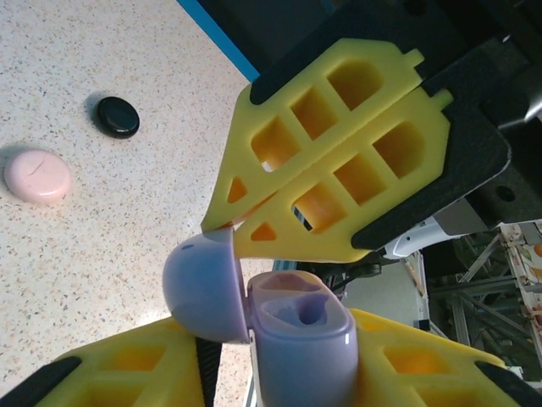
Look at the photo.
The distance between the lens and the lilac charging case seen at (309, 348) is 6 centimeters.
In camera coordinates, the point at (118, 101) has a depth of 37 centimeters.
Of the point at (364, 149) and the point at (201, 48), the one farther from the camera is the point at (201, 48).
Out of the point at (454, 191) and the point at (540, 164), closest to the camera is the point at (454, 191).
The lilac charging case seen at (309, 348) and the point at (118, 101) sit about 38 centimeters from each other.
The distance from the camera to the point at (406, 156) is 8 centimeters.
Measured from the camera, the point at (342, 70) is 8 centimeters away.
